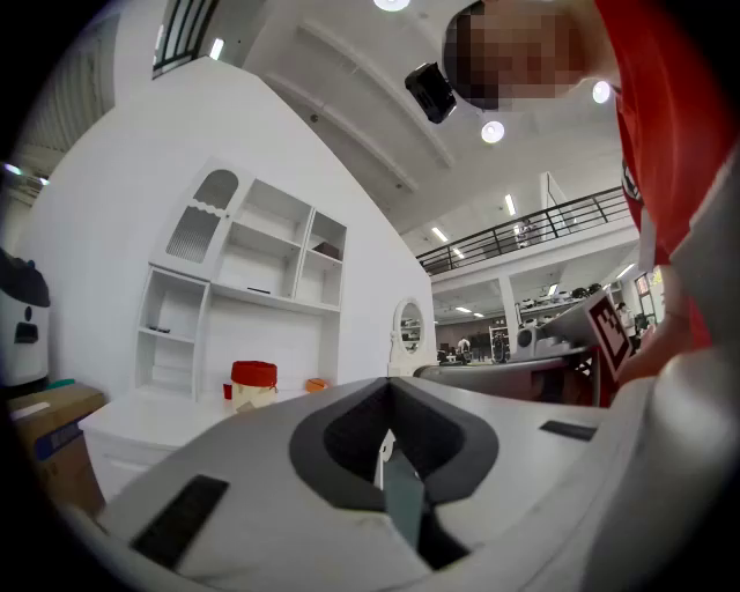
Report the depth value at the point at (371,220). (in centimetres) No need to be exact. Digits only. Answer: 181
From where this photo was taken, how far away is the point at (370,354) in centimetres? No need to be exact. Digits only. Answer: 142
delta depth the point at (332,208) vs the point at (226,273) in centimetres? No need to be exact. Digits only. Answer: 65
